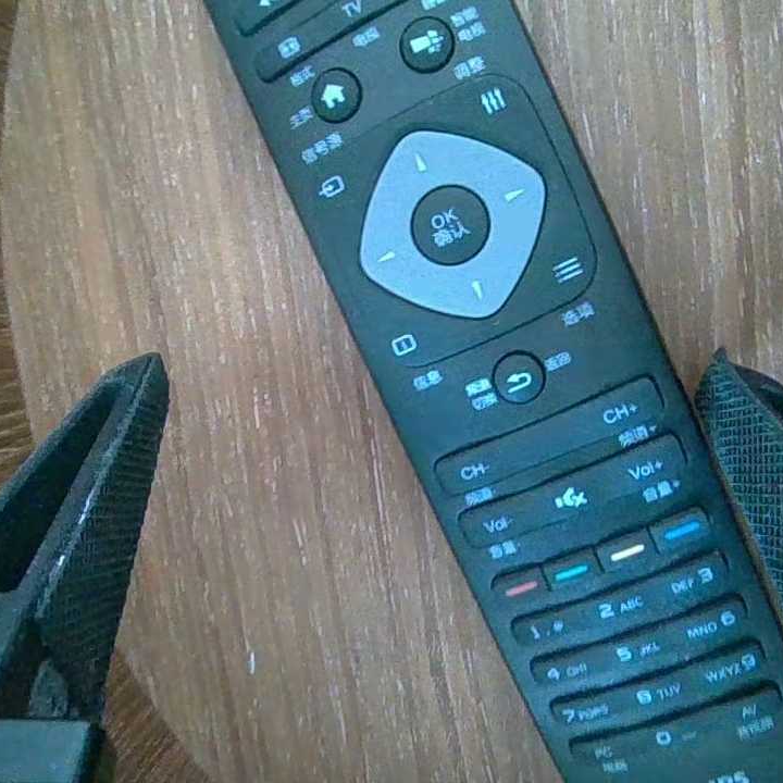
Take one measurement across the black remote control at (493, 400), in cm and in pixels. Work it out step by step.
Real size ≈ 4.9 cm
Edges: (402, 441), (656, 329)
Size in pixels = √((656 - 402)² + (441 - 329)²) = 278 px
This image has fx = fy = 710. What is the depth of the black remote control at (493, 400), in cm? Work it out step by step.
Distance from the camera = focal length × real size / size in pixels = 710 × 4.9 / 278 = 12.5 cm
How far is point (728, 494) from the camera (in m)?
0.127
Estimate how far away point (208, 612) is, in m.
0.168
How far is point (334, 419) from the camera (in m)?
0.155
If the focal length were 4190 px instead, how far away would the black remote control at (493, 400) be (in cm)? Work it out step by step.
Distance from the camera = focal length × real size / size in pixels = 4190 × 4.9 / 278 = 73.9 cm
